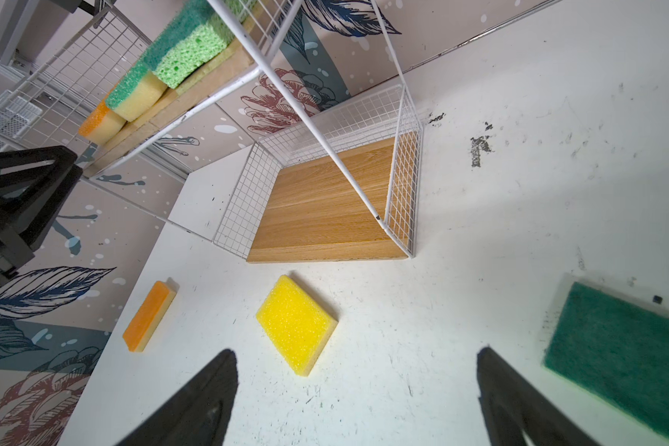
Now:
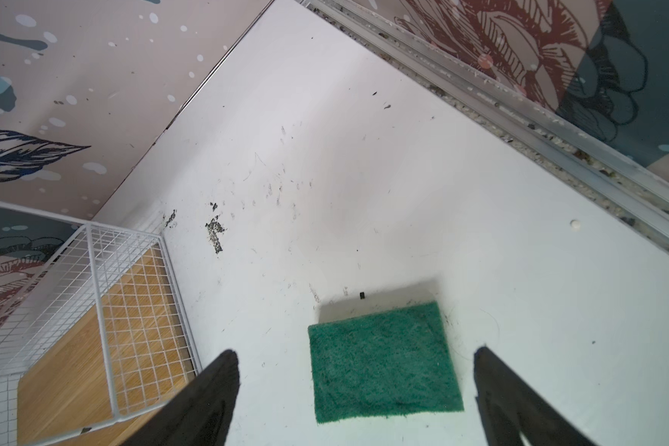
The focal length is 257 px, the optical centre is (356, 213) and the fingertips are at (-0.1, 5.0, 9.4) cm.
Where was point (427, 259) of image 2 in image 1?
out of view
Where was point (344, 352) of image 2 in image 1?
[617, 332]
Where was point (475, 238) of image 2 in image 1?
out of view
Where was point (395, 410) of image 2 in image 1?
out of view
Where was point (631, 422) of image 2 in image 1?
out of view
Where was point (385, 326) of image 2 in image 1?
out of view
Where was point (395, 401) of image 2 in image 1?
out of view
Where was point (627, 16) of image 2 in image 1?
out of view
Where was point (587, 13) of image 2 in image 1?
out of view
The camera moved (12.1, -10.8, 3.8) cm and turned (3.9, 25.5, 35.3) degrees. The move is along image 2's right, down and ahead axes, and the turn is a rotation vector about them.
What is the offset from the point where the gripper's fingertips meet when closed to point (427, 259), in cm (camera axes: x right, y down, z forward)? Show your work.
Same point in image 1: out of view, so can't triangulate
Depth ≈ 22.7 cm
Right of the camera ≈ 6.3 cm
Down from the camera ≈ 3.7 cm
Offset = (right, down, depth) − fingertips = (6.3, 3.7, 22.7) − (-0.1, 5.0, 9.4) = (6.4, -1.3, 13.3) cm
Is that point where the fingertips would close? no
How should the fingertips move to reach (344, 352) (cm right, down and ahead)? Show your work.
Same point in image 1: (617, 332)
Lens distortion: small
Without the rotation = (617, 332) rotated by (-3.9, -25.5, -35.3) degrees = (472, 216)
Parallax in y = 216 − 352 = -136 px
Pixels from centre = 216 − 213 = 3 px
Depth = (focal length × move down − pixels from centre × move ahead) ÷ parallax = (257 × (-10.8) − 3 × 3.8) ÷ (-136) = (-2775.6 − 11.4) ÷ (-136) = -2787 ÷ (-136) = 20.5 cm
Right of the camera ≈ -1.0 cm
Down from the camera ≈ 10.3 cm
Offset = (right, down, depth) − fingertips = (-1.0, 10.3, 20.5) − (-0.1, 5.0, 9.4) = (-0.9, 5.3, 11.1) cm
Is that point where the fingertips would close? no
